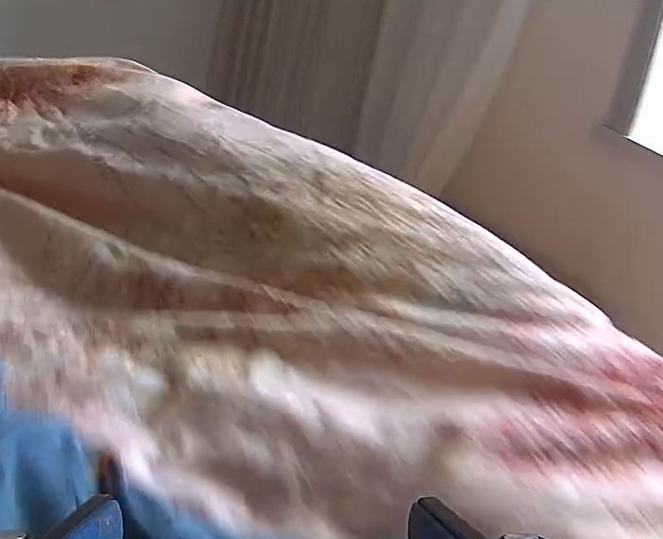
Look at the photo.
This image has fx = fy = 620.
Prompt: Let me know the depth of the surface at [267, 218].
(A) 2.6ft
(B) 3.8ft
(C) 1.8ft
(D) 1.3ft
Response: D

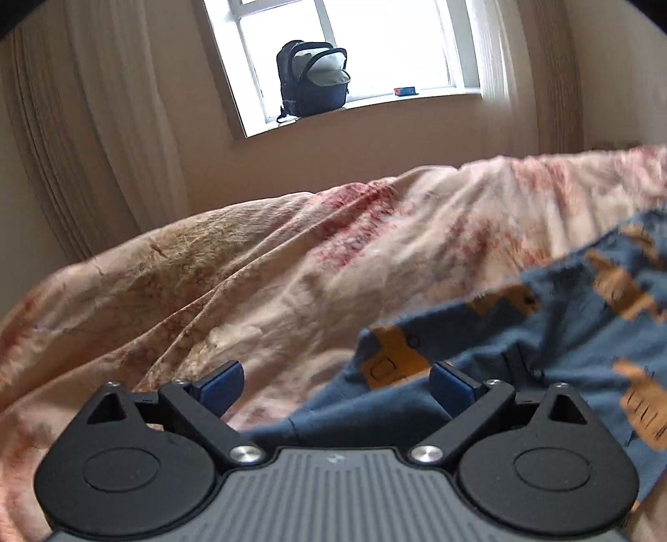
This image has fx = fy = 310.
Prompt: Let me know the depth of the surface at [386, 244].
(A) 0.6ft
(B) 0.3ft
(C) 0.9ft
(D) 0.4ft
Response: C

